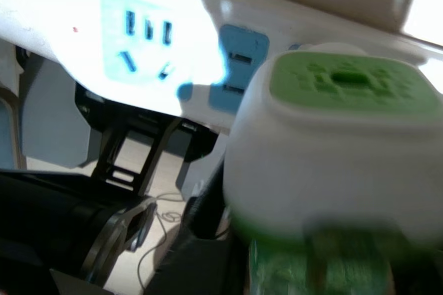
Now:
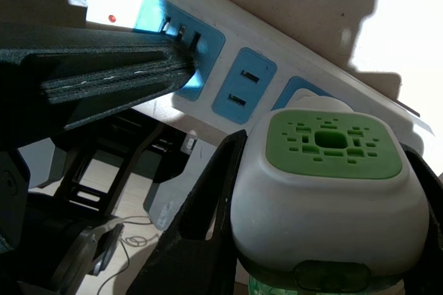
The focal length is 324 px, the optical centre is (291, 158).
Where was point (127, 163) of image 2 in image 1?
[158, 143]
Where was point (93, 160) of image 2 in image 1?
[126, 140]
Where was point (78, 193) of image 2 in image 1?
[113, 174]
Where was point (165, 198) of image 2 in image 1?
[196, 177]
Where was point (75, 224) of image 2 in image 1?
[104, 210]
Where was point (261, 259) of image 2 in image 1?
on the gripper
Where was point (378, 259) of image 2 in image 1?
on the gripper
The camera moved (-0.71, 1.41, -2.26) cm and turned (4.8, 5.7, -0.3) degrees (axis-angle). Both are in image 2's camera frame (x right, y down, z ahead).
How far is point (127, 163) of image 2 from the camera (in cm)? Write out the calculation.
Match in image 1: (158, 143)
Lens distortion: small
Corrected for the turn = (158, 143) rotated by (-4.8, -5.7, 0.3) degrees = (119, 169)
Disparity in x = 119 - 127 = -8 px, too small to triangulate
Depth ≈ 73.3 cm
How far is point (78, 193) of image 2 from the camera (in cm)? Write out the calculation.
Match in image 1: (113, 174)
Lens distortion: small
Corrected for the turn = (113, 174) rotated by (-4.8, -5.7, 0.3) degrees = (67, 202)
Disparity in x = 67 - 78 = -11 px
Pixels from centre = 67 - 291 = -224 px
Depth = (focal length × move right - pixels from centre × move ahead) / disparity = (324 × (-0.71) - (-224) × (-2.26)) / (-11) = (-230.04 - 506.24) / (-11) = -736.28 / (-11) = 66.9 cm
